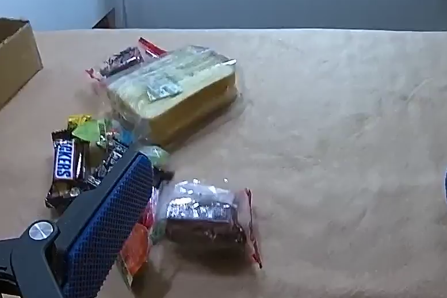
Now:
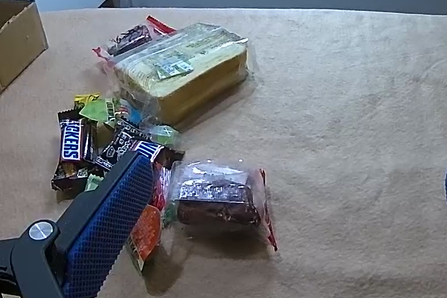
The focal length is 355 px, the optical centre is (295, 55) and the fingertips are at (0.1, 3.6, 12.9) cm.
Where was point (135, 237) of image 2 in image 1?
[124, 254]
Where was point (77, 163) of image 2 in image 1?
[70, 182]
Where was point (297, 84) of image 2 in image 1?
[285, 105]
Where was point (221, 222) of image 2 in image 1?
[207, 241]
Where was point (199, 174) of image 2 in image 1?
[186, 193]
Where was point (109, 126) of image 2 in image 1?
[100, 146]
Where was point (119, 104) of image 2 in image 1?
[111, 125]
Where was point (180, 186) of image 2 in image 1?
[168, 205]
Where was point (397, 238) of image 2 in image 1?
[381, 256]
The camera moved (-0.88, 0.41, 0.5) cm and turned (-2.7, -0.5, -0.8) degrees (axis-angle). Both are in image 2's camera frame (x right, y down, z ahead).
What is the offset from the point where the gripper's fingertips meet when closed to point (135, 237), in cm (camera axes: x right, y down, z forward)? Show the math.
Same point in image 1: (124, 254)
Lens distortion: too large to triangulate
Depth ~ 16.4 cm
Right of the camera ~ -8.9 cm
Down from the camera ~ 10.1 cm
From the fingertips = (right, down, depth) - fingertips = (-8.9, 10.1, 16.4) - (0.1, 3.6, 12.9) = (-9.0, 6.5, 3.5) cm
Between the fingers? no
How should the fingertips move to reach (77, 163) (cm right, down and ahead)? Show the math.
Same point in image 1: (70, 182)
Lens distortion: too large to triangulate
Depth ~ 21.1 cm
Right of the camera ~ -15.6 cm
Down from the camera ~ 7.7 cm
From the fingertips = (right, down, depth) - fingertips = (-15.6, 7.7, 21.1) - (0.1, 3.6, 12.9) = (-15.7, 4.1, 8.2) cm
Between the fingers? no
